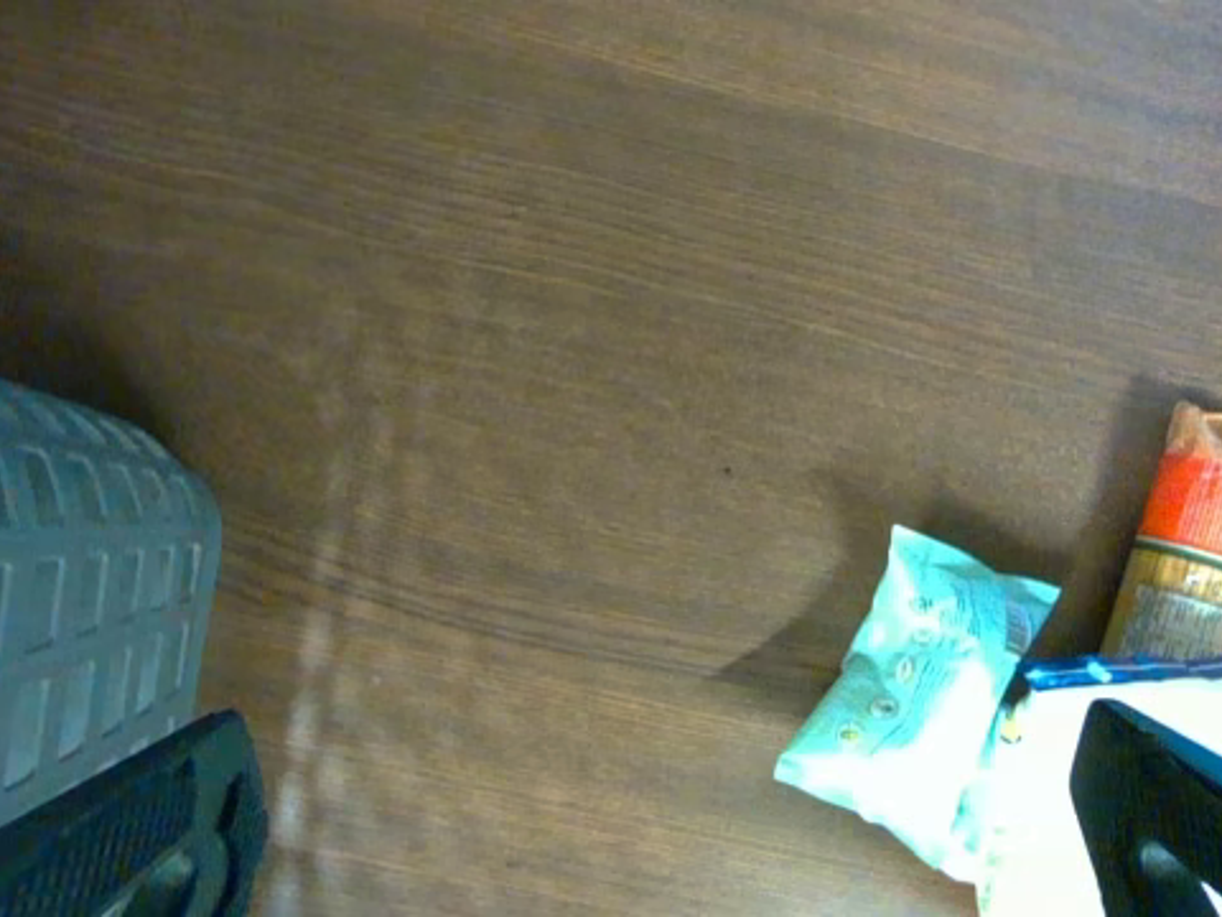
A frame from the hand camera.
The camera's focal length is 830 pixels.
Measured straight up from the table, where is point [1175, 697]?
Relative to the table, the height of point [1175, 697] is 7.8 centimeters.
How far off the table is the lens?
The camera is 37.7 centimeters above the table.
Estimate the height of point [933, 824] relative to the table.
Measured up from the table, point [933, 824] is at 4.2 centimeters.
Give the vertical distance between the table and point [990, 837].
Point [990, 837] is 4.7 centimeters above the table.
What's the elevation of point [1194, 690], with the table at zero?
Relative to the table, the height of point [1194, 690] is 7.6 centimeters.
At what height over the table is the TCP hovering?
The fingertips are 28.0 centimeters off the table.
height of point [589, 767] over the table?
Relative to the table, the height of point [589, 767] is 0.0 centimeters.
